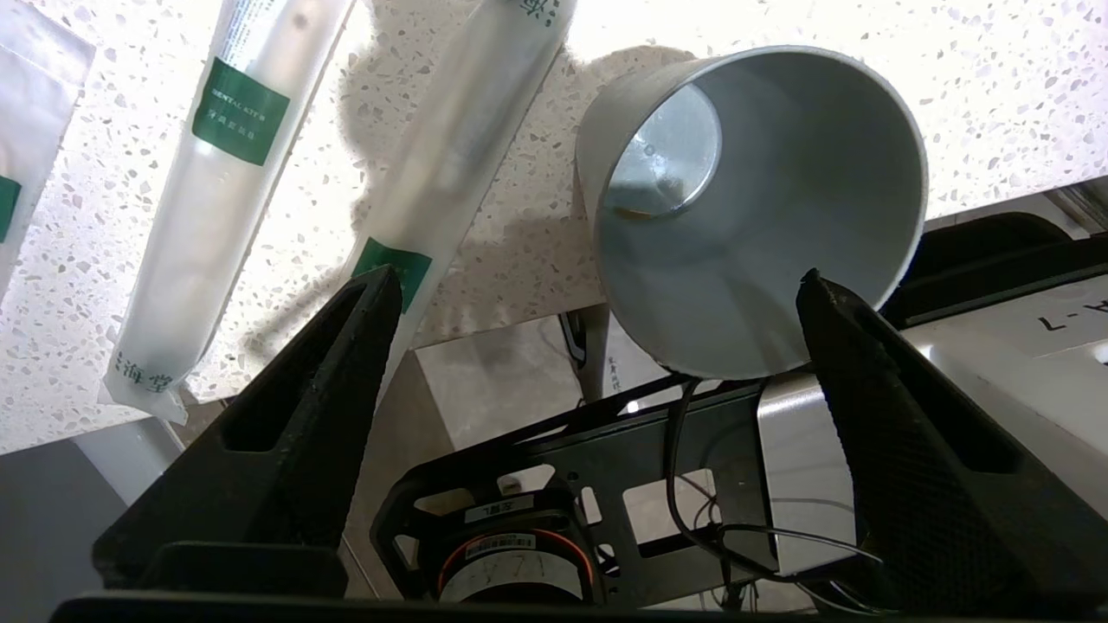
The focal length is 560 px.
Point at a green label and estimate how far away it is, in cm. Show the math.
Location: (241, 112)
Opposite edges: (219, 148), (253, 80)
Apparent size = √((253 − 219)² + (148 − 80)²) = 76 px
Real size ≈ 2.8 cm
Depth = focal length × real size ÷ apparent size = 560 × 2.8 ÷ 76 = 20.6 cm
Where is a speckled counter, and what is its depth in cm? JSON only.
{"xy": [537, 251], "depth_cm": 24.4}
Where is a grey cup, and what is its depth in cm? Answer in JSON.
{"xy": [754, 208], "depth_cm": 20.0}
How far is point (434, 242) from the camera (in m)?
0.23
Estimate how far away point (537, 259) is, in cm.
24.5
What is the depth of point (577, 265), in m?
0.25
